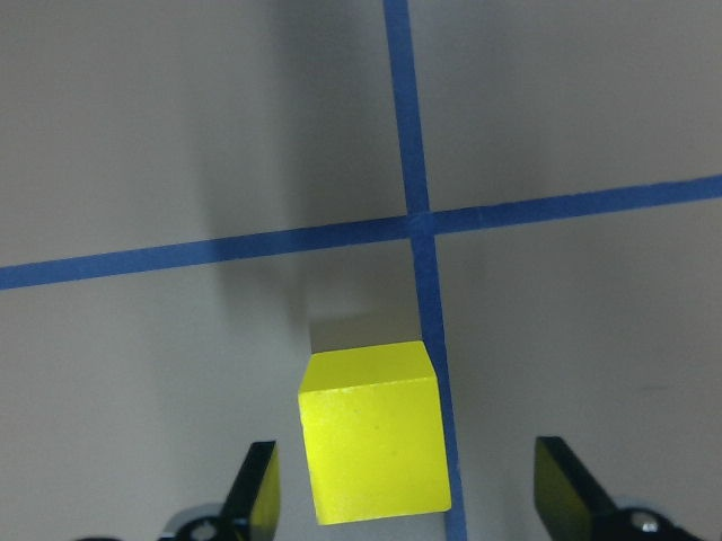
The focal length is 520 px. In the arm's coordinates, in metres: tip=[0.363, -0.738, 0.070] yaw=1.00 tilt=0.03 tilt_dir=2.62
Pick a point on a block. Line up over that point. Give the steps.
Block: at (369, 406)
Where the gripper would land: (400, 429)
Gap right in the picture: about -0.011 m
Gap up in the picture: about 0.008 m
Picture right, in the arm's axes = (cos(yaw), sin(yaw)) = (cos(1.00), sin(1.00)) = (0.540, 0.841)
Picture up, in the arm's axes = (-sin(yaw), cos(yaw)) = (-0.841, 0.540)
Move = gap right * picture right + gap up * picture up = -0.011 * (0.540, 0.841) + 0.008 * (-0.841, 0.540) = (-0.013, -0.005) m
New position = tip + move = (0.363, -0.738) + (-0.013, -0.005) = (0.350, -0.743) m
Length of the move = sqrt((-0.013)^2 + (-0.005)^2) = 0.014 m
Lined up to begin with (within 0.02 m)? 0.014 < 0.02, so yes
